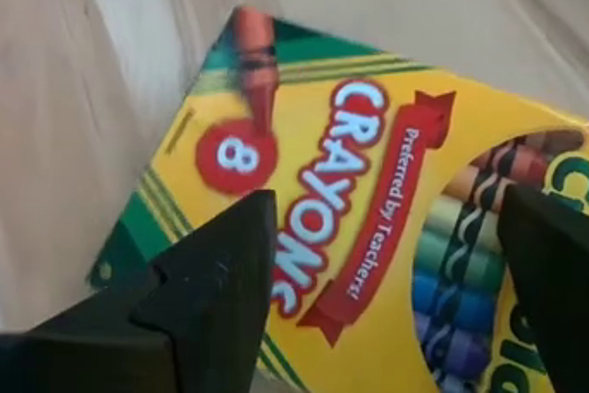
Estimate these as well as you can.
The left/right displacement of the yellow-and-green crayon box seen at <371, 231> relative to the tool tip is 7 millimeters left.
